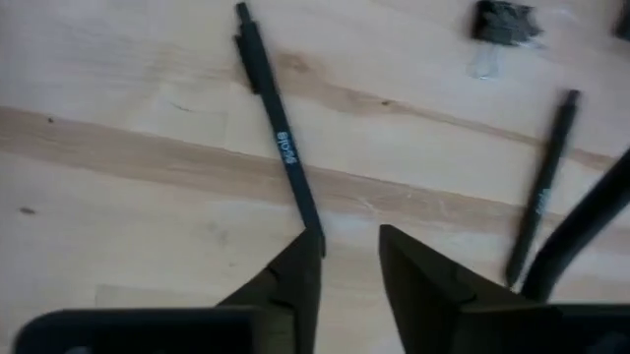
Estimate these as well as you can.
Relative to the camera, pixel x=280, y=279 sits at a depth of 6.8 cm.
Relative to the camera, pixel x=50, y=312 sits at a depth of 19.3 cm.
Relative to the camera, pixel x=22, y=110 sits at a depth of 15.4 cm.
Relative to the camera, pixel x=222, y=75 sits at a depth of 16.5 cm.
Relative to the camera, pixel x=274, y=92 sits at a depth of 16.8 cm.
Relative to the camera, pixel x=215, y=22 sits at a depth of 15.7 cm.
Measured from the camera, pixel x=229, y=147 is 17.7 cm away.
